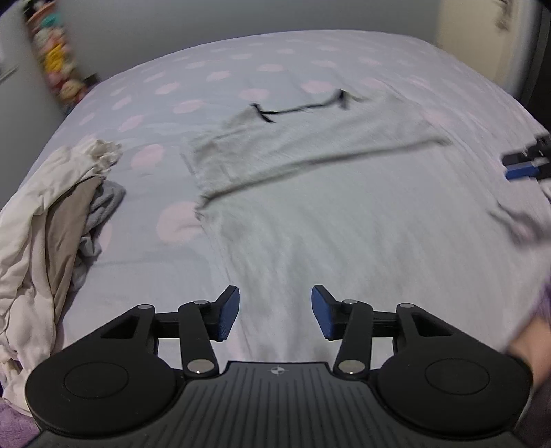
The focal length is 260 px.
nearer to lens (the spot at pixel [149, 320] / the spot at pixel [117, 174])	the spot at pixel [149, 320]
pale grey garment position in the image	[310, 193]
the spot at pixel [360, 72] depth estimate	0.565m
